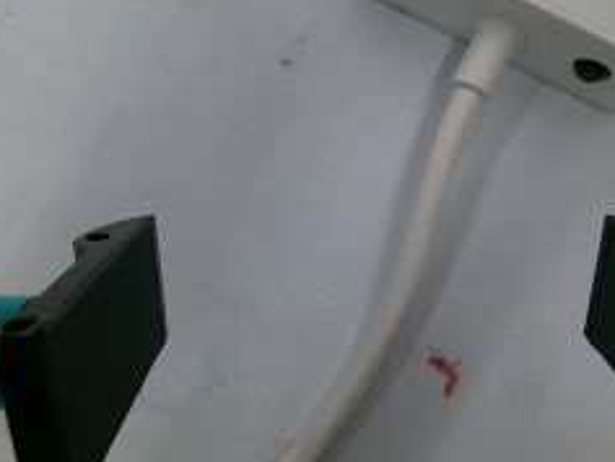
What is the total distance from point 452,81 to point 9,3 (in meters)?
0.123

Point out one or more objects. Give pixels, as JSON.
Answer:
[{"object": "white cord", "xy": [413, 281]}]

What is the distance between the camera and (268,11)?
0.156m

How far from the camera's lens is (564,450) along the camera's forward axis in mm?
144

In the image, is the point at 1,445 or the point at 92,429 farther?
the point at 1,445

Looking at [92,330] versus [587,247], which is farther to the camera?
[587,247]

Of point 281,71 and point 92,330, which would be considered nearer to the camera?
point 92,330

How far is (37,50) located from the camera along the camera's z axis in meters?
0.158

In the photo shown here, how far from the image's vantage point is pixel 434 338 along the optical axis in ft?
0.483

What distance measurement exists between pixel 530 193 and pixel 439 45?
47 mm

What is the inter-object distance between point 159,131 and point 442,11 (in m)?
0.081

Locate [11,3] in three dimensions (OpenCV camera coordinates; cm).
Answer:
(-8.2, -6.3, 16.0)

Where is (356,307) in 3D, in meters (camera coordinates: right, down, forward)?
(0.013, 0.020, 0.149)

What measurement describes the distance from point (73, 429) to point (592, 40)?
12.7 cm

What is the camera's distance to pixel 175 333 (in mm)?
151

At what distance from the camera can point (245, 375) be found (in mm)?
149

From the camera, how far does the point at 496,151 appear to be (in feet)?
0.493

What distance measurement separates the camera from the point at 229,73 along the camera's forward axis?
15.5 cm
